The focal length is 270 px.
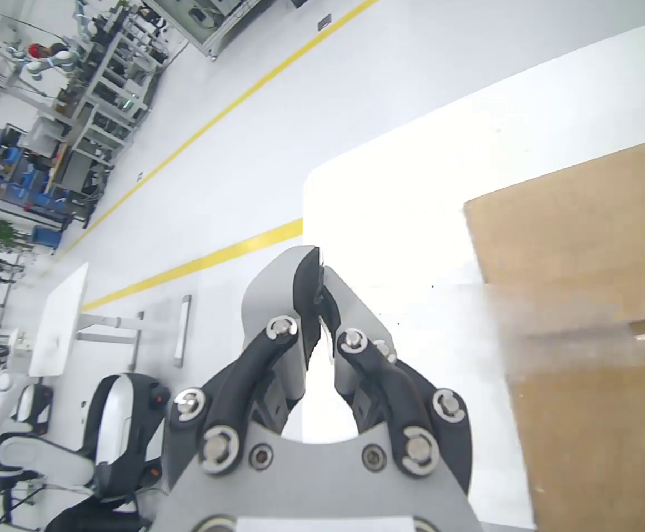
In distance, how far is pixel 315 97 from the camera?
1.67m

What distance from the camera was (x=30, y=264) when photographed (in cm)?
493.6

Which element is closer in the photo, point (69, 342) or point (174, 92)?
point (69, 342)

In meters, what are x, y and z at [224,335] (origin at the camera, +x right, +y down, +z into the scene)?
(-0.565, 0.400, 1.516)

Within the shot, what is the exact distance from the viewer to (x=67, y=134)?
3.57m

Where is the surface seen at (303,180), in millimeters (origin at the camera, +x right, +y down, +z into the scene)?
(-107, -486, 1519)

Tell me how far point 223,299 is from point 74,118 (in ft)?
13.41

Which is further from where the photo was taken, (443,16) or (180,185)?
(180,185)

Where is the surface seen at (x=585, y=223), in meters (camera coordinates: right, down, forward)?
(0.183, -0.030, 0.176)

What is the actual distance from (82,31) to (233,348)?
4.99 meters

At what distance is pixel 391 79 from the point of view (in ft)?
4.47

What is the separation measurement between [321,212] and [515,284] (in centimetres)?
40.5

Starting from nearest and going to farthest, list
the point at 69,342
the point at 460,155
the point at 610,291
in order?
1. the point at 610,291
2. the point at 460,155
3. the point at 69,342

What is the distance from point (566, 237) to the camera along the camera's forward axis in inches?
7.09

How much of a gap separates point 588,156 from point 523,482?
0.40m

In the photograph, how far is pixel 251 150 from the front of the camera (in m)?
1.91

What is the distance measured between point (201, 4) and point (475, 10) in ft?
8.67

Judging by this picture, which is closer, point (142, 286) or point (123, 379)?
point (123, 379)

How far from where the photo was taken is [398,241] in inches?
17.15

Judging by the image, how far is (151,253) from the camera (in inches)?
93.09

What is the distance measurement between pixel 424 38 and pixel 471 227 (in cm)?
162.0

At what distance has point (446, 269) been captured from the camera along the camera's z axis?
38.2 centimetres

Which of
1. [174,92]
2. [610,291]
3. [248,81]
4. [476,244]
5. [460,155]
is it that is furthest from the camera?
[174,92]
